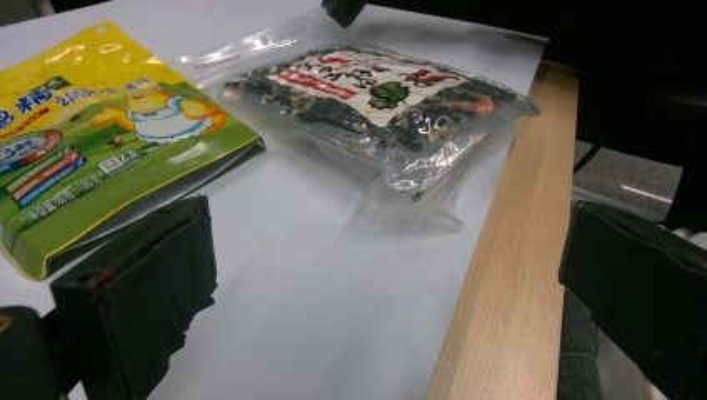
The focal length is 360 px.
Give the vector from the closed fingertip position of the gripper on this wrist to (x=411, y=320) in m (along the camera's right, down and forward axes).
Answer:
(0.015, 0.044, 0.042)

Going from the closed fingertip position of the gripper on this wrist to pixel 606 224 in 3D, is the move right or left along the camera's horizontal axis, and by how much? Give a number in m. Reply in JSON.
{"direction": "right", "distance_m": 0.044}

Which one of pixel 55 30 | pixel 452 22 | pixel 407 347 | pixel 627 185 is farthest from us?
pixel 627 185

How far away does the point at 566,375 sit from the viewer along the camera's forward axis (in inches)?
6.69

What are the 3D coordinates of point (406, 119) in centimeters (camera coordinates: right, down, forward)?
(3.2, -5.0, 22.0)

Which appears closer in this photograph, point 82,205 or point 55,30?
point 82,205

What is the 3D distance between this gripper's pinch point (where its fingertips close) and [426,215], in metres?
0.093

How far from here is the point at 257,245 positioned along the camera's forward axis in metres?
0.179

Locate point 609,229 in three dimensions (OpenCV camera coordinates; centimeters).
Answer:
(5.4, 0.6, 7.6)

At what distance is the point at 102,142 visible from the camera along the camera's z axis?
19.6 centimetres

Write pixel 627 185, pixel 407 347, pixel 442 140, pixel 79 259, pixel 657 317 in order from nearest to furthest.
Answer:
pixel 657 317, pixel 407 347, pixel 79 259, pixel 442 140, pixel 627 185

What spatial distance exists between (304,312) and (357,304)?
0.92 inches

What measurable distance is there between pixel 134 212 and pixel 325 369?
12.0cm

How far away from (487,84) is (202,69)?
239 millimetres

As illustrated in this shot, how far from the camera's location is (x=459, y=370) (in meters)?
0.157

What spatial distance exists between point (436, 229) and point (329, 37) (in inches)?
11.19

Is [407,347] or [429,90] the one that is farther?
[429,90]

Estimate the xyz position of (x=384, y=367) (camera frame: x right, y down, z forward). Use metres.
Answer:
(0.012, 0.065, 0.140)

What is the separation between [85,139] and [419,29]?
35.7cm

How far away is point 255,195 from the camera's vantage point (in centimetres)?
20.4

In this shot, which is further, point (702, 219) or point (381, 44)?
point (381, 44)

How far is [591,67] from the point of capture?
0.387 metres

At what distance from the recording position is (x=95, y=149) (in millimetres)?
192

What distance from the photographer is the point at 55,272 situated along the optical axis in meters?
0.161

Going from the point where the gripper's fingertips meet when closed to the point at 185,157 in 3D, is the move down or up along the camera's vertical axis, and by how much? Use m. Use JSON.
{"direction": "up", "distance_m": 0.031}

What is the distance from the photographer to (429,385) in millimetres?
138

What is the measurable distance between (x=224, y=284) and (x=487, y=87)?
0.210 metres
